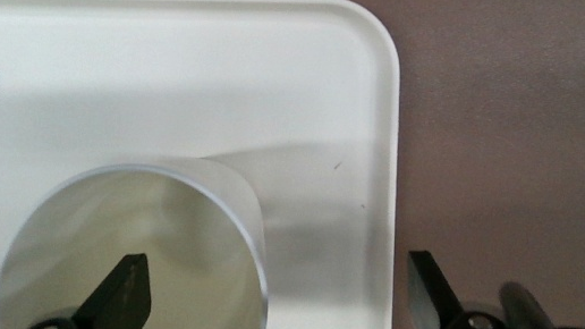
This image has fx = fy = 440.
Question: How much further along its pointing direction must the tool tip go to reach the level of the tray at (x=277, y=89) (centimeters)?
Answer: ~4.4 centimeters

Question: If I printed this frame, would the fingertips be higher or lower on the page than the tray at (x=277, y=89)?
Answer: lower

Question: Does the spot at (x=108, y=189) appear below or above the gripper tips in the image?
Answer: above

